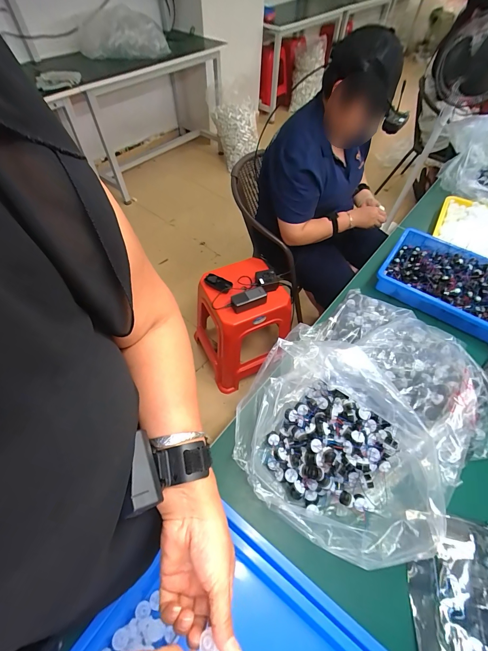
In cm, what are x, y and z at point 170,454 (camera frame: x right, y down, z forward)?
(-7.4, 13.0, 29.2)

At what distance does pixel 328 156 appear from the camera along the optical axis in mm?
981

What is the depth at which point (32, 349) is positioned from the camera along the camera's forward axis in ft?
0.543

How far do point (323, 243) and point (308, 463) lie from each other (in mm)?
868

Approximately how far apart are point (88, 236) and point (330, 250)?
1.054m

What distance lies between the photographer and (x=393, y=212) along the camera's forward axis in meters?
2.195

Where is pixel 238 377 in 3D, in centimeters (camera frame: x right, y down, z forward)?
(-2.5, 23.9, 134.4)

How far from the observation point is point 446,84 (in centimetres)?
196.9

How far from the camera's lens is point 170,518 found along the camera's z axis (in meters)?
0.280

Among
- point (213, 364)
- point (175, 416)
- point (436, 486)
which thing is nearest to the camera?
point (175, 416)

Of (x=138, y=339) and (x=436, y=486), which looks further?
(x=436, y=486)

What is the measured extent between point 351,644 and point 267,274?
984 millimetres

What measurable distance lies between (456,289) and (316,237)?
0.517 m

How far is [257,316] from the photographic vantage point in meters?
1.083

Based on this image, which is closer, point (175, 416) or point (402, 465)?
point (175, 416)

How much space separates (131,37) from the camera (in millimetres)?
1868

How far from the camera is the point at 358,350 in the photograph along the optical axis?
0.484 metres

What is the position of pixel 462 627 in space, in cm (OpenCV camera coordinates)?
(31.4, 43.3, 41.6)

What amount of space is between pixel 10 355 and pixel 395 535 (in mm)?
544

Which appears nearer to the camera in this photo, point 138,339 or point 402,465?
point 138,339

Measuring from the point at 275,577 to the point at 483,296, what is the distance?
2.516ft

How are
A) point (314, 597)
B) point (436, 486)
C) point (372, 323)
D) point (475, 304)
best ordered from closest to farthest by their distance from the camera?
point (314, 597)
point (436, 486)
point (372, 323)
point (475, 304)

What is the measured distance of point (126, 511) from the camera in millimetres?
244
